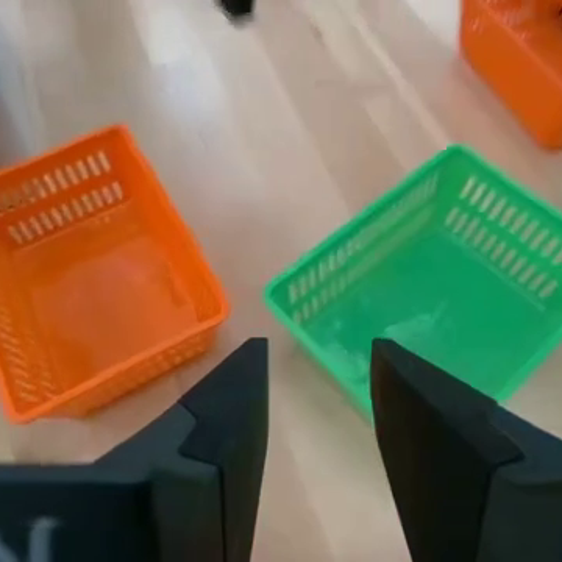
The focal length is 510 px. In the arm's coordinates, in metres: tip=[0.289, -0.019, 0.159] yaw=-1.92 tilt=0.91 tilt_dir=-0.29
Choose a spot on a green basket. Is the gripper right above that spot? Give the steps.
Green basket: at (461, 272)
Spot straight below the gripper: (315, 491)
Gap right in the picture: about 0.095 m
Gap up in the picture: about 0.127 m
Picture right, in the arm's axes = (cos(yaw), sin(yaw)) = (cos(-1.92), sin(-1.92)) = (-0.342, -0.940)
Picture up, in the arm's axes = (-sin(yaw), cos(yaw)) = (0.940, -0.342)
Move = gap right * picture right + gap up * picture up = 0.095 * (-0.342, -0.940) + 0.127 * (0.940, -0.342) = (0.087, -0.133) m
New position = tip + move = (0.289, -0.019) + (0.087, -0.133) = (0.376, -0.152) m
Distance to move = sqrt(0.087^2 + (-0.133)^2) = 0.159 m
Lined up (within 0.02 m)? 0.159 >= 0.02, so no
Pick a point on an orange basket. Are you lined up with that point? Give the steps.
Orange basket: at (96, 294)
Spot straight below the gripper: (315, 491)
Gap right in the picture: about -0.132 m
Gap up in the picture: about 0.113 m
Picture right, in the arm's axes = (cos(yaw), sin(yaw)) = (cos(-1.92), sin(-1.92)) = (-0.342, -0.940)
Picture up, in the arm's axes = (-sin(yaw), cos(yaw)) = (0.940, -0.342)
Move = gap right * picture right + gap up * picture up = -0.132 * (-0.342, -0.940) + 0.113 * (0.940, -0.342) = (0.151, 0.085) m
New position = tip + move = (0.289, -0.019) + (0.151, 0.085) = (0.440, 0.066) m
Distance to move = sqrt(0.151^2 + 0.085^2) = 0.173 m
Lined up (within 0.02 m)? 0.173 >= 0.02, so no
